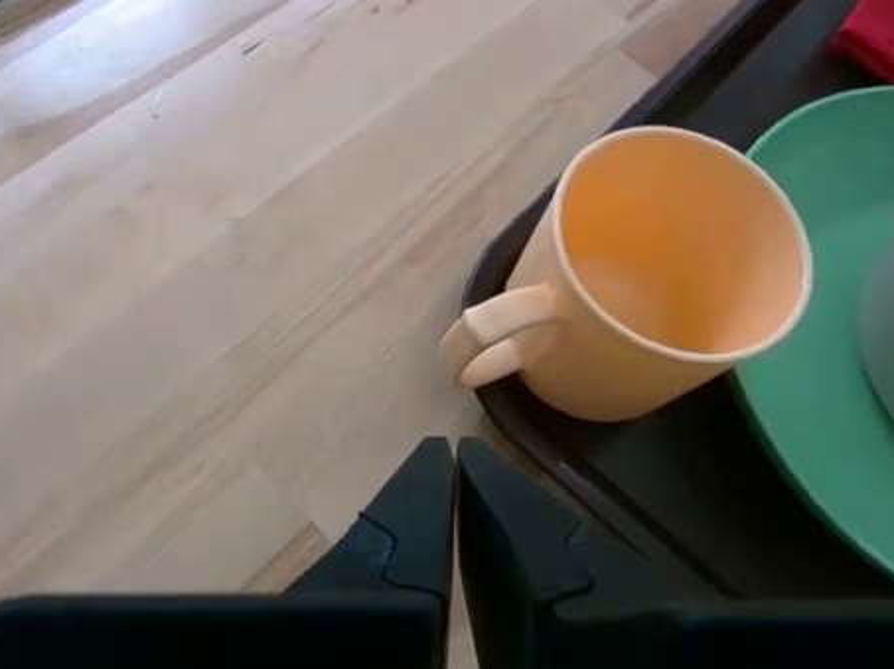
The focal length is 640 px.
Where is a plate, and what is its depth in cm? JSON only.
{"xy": [857, 147], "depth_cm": 31.7}
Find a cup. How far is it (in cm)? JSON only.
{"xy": [660, 283], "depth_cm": 27.4}
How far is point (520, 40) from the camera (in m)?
0.354
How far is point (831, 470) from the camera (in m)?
0.271
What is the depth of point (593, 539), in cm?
7.0
